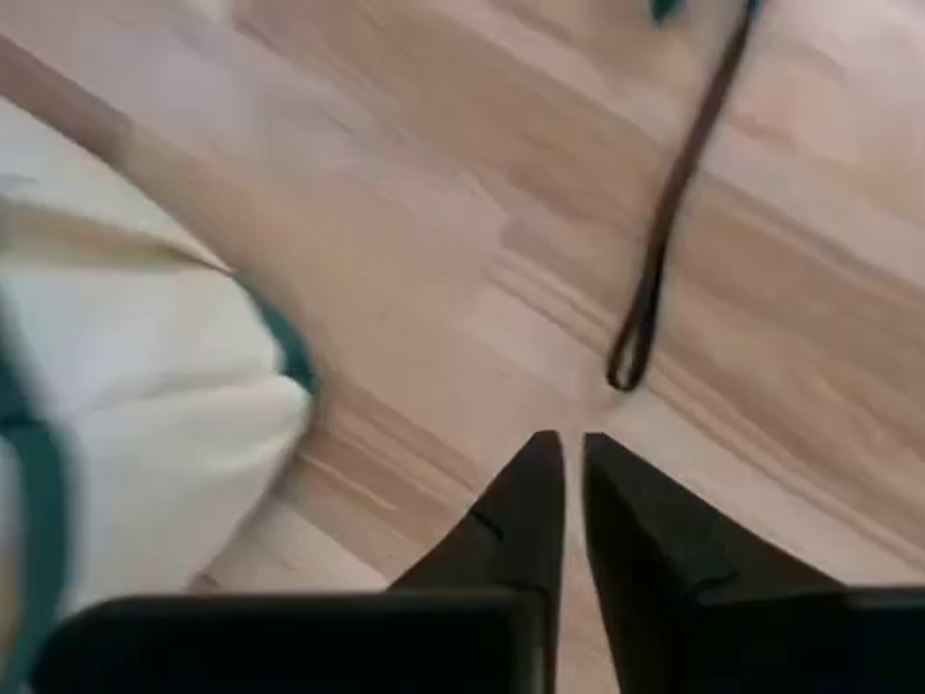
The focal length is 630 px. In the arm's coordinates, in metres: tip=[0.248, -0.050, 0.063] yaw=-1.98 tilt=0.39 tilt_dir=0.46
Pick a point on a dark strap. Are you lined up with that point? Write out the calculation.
Dark strap: at (634, 338)
Spot straight below the gripper: (638, 381)
Offset right in the picture ≈ -0.001 m
Offset up in the picture ≈ 0.013 m
Picture right, in the arm's axes = (cos(yaw), sin(yaw)) = (cos(-1.98), sin(-1.98)) = (-0.398, -0.917)
Picture up, in the arm's axes = (-sin(yaw), cos(yaw)) = (0.917, -0.398)
Move = offset right · picture right + offset up · picture up = -0.001 · (-0.398, -0.917) + 0.013 · (0.917, -0.398) = (0.012, -0.004) m
Goal = tip + move = (0.248, -0.050) + (0.012, -0.004) = (0.260, -0.054) m
Distance to move = √(0.012² + (-0.004)²) = 0.013 m
Lined up (within 0.02 m)? 0.013 < 0.02, so yes
